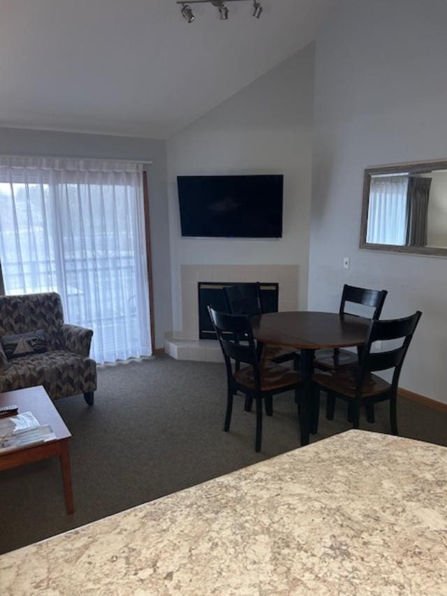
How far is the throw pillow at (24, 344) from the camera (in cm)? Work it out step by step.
Opposite edges: (2, 348), (46, 339)
Physical size ≈ 38.1 cm
Apparent size = √((46 − 2)² + (348 − 339)²) = 45 px
Focal length ≈ 440 px
Distance from the camera = focal length × physical size ÷ apparent size = 440 × 38.1 ÷ 45 = 372.5 cm
